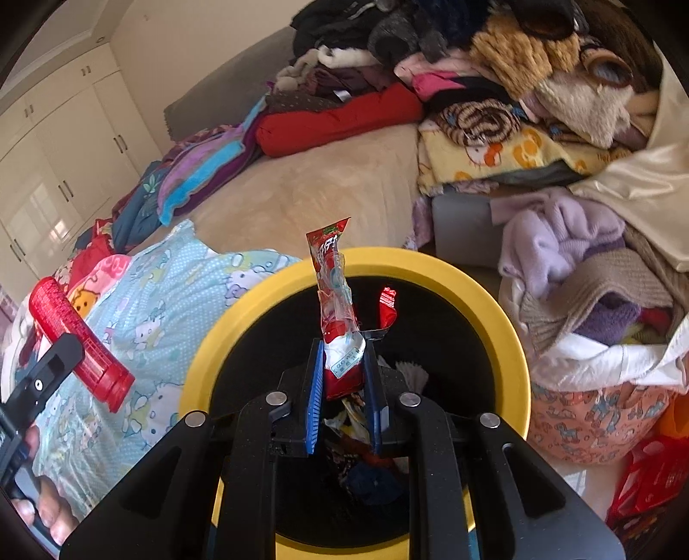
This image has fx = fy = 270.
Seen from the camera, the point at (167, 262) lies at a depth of 460 millimetres.
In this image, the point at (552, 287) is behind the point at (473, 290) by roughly 118 millimetres.
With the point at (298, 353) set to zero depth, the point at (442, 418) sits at -224 millimetres.
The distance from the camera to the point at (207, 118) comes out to 1450 millimetres.
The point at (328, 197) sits 454 millimetres from the camera.
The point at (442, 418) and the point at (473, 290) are 137 millimetres apart.
